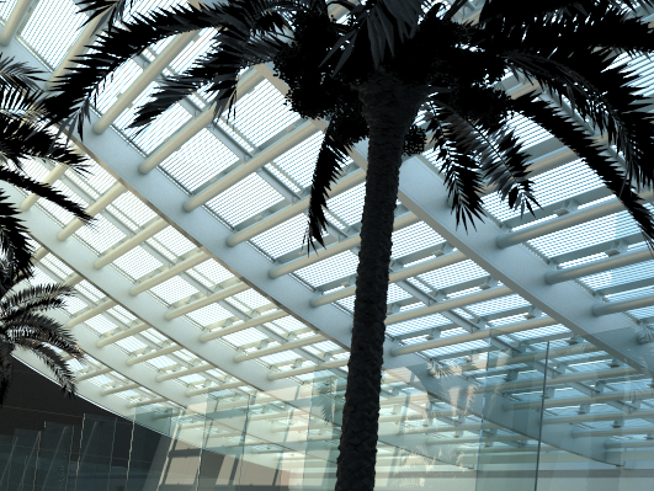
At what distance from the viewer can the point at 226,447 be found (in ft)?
40.6

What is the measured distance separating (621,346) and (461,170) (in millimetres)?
3410

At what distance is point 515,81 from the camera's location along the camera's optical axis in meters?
12.7

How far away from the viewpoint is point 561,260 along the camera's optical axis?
1550cm

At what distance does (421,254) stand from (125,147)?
18.5ft

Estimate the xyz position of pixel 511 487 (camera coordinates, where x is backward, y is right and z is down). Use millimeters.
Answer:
(-7295, 1283, 1675)

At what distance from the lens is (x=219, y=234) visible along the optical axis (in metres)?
19.9

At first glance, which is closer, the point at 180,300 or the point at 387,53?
the point at 387,53

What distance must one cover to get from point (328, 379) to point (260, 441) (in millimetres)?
2422

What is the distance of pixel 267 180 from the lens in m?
17.3

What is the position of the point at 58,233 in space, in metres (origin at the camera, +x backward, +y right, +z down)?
(-24.86, -5.87, -0.19)

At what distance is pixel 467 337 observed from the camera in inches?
733

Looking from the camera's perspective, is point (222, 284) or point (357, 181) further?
point (222, 284)

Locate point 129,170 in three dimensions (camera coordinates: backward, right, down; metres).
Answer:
(-19.43, -3.34, -1.21)

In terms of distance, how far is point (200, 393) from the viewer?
101 feet

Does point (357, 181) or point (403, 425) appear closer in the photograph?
point (403, 425)

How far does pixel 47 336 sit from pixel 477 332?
34.9ft

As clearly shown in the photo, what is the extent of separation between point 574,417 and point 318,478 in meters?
3.26

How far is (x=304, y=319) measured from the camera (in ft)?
66.8

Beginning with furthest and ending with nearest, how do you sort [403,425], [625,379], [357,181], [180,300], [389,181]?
[180,300], [357,181], [403,425], [389,181], [625,379]

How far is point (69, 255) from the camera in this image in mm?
24878

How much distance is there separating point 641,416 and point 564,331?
37.3ft

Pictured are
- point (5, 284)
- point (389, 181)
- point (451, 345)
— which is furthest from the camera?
point (451, 345)
